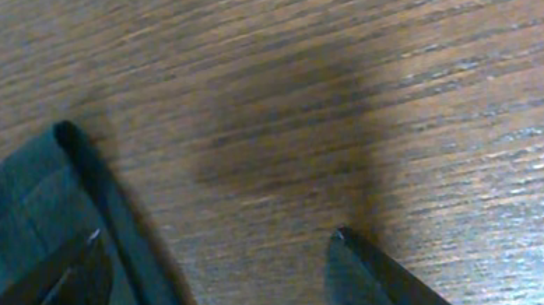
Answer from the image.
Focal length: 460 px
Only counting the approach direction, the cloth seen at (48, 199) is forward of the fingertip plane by 3 centimeters.
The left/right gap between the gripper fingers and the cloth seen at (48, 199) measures 5 centimeters left.
